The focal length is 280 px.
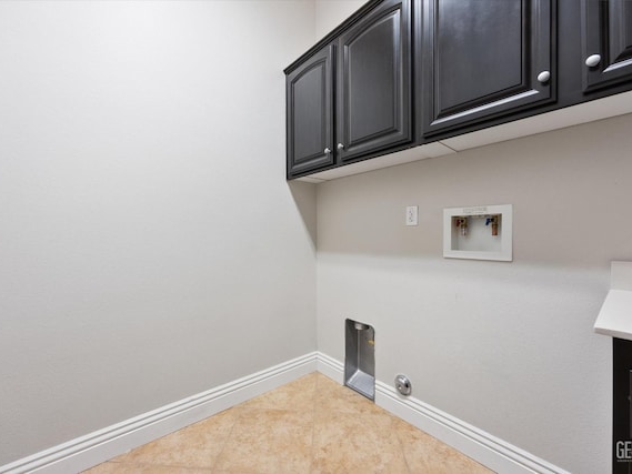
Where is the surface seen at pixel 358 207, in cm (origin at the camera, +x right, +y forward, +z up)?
(27, 185, 20)

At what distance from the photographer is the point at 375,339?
1.75m

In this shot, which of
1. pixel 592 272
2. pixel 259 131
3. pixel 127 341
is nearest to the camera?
pixel 592 272

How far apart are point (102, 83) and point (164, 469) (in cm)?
179

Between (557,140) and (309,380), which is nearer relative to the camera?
(557,140)

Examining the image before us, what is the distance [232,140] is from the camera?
1.69 metres

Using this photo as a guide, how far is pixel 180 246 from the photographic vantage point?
1.50m

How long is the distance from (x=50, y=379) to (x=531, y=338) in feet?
6.67

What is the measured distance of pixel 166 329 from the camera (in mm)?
1456

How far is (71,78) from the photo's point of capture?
3.90ft

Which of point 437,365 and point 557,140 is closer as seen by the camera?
point 557,140

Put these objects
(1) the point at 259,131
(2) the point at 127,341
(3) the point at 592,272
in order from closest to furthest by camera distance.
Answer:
(3) the point at 592,272, (2) the point at 127,341, (1) the point at 259,131

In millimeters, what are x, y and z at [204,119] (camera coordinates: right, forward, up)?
(-642, 1577, 677)

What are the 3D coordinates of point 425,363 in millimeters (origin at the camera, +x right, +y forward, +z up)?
(581, 1514, -673)

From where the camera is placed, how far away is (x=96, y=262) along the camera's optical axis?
1.26 m

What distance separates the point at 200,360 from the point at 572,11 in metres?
2.09

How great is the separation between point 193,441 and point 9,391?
810 mm

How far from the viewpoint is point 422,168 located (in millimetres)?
1509

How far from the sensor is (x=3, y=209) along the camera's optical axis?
106 centimetres

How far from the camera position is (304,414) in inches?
63.5

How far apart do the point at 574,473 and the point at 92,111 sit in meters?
2.47

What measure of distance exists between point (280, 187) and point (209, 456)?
1.54 metres

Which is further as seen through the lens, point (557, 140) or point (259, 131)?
point (259, 131)
